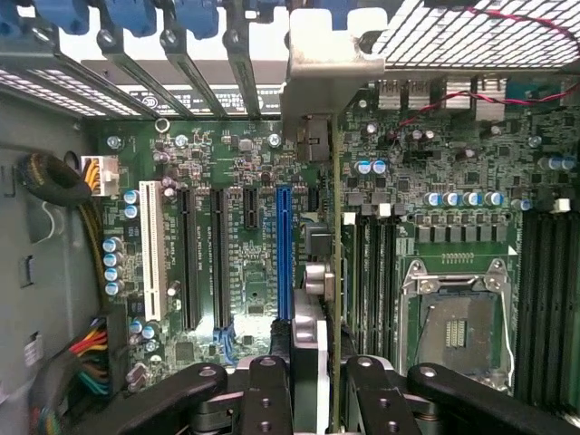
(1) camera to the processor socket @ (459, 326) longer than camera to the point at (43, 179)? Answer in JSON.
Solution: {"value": true}
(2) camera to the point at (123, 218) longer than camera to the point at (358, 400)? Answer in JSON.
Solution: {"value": true}
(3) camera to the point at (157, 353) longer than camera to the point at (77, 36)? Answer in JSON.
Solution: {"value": true}
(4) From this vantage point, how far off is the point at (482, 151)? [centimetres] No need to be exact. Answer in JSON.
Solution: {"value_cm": 23}
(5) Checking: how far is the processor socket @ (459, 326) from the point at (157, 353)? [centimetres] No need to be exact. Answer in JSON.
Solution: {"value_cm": 20}
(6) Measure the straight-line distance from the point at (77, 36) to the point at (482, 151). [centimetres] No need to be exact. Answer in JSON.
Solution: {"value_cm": 23}
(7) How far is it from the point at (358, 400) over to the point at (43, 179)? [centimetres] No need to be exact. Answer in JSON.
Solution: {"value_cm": 16}
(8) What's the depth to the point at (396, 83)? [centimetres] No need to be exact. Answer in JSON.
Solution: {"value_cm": 21}
